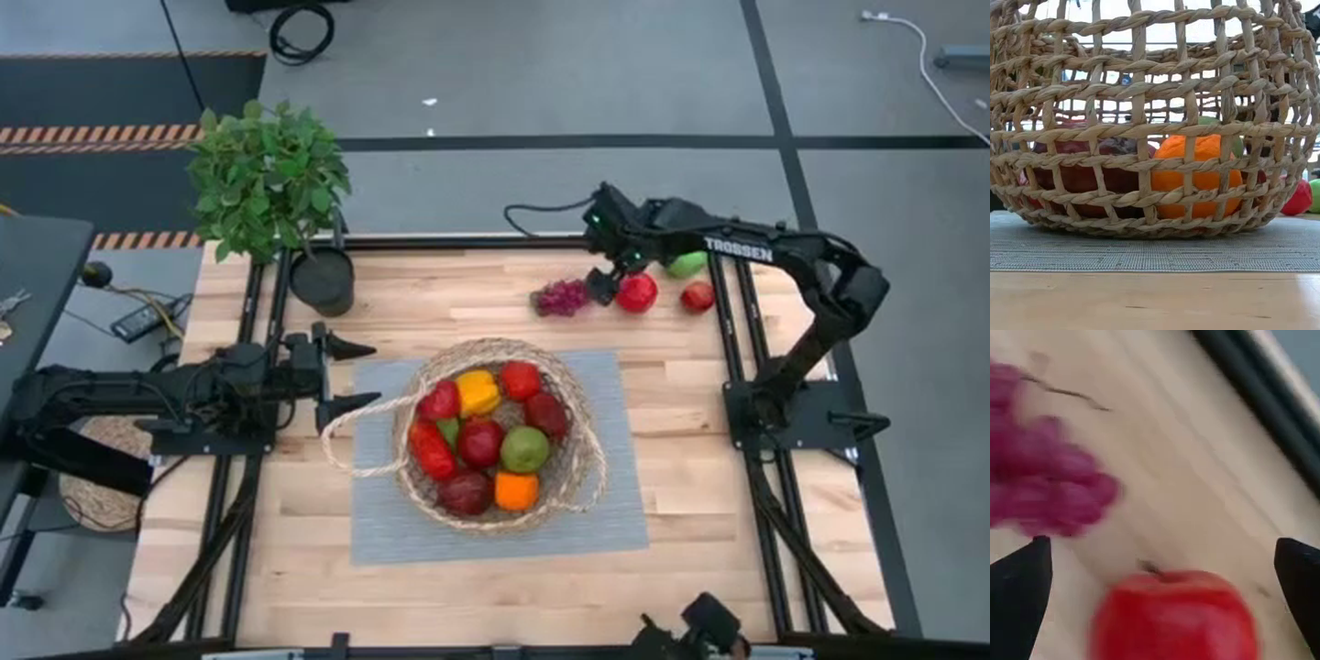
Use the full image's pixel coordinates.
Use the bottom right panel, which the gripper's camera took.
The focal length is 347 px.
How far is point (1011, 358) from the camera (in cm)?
18.5
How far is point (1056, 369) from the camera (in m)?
0.190
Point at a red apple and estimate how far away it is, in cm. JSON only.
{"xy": [1174, 625], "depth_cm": 14.1}
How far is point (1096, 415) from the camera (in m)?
0.194
